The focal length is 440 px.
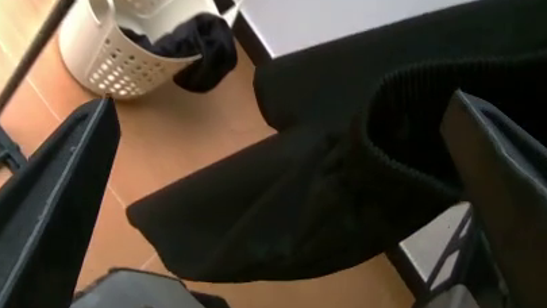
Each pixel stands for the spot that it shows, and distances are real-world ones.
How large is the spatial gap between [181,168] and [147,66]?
1.332ft

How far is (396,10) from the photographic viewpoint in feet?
4.675

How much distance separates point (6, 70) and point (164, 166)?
0.514m

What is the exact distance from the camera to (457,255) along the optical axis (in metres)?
0.600

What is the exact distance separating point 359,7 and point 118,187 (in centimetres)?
98.0

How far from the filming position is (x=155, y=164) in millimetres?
1341

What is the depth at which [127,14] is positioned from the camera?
1332mm

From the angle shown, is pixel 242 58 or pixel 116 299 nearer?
pixel 116 299

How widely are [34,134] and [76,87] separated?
0.648 feet

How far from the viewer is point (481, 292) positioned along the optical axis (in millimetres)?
563

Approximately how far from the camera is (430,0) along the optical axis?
4.454 feet

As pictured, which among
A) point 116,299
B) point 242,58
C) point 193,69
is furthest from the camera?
point 242,58

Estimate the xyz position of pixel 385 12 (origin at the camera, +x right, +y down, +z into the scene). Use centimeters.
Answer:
(37.1, -47.2, 144.9)

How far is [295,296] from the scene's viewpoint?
1.543 m

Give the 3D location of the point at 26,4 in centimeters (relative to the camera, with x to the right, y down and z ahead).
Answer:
(-72.9, -44.0, 122.2)

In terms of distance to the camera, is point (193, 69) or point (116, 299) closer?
point (116, 299)

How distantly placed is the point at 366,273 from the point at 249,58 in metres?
0.998

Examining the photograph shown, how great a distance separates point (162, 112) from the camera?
141.8 centimetres

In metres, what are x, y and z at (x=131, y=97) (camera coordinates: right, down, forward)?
(-0.425, -0.169, 1.281)

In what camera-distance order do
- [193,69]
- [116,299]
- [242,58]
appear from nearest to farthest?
[116,299], [193,69], [242,58]

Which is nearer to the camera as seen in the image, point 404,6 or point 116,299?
point 116,299

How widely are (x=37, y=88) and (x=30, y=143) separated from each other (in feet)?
0.559

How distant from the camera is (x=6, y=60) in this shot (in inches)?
44.65
